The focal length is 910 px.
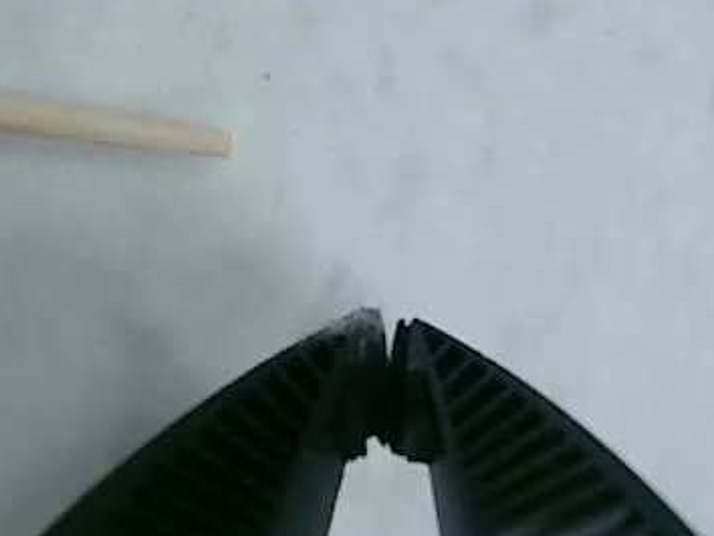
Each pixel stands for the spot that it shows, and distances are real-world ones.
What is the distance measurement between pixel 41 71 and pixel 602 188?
0.10m

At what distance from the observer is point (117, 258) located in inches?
5.46

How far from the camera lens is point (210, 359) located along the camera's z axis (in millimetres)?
142

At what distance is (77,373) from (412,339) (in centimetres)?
4.9

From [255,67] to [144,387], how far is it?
0.172 ft

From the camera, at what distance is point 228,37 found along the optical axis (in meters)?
0.14

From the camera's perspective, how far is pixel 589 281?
15.9cm

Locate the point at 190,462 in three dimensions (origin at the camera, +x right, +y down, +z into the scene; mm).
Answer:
(-18, 21, 103)

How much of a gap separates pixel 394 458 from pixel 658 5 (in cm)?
9.7

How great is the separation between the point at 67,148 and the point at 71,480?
4.8 centimetres

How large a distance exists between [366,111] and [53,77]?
0.157 ft

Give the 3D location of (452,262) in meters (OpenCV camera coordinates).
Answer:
(0.016, -0.001, 0.153)

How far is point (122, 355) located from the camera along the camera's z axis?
0.453 feet

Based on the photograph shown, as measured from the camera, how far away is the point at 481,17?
0.514ft

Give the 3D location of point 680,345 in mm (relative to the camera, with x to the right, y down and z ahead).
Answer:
(59, 14, 163)

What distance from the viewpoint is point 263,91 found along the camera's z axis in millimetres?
146

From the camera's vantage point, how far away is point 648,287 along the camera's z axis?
0.16 m

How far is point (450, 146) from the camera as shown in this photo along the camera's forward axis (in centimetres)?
15.4
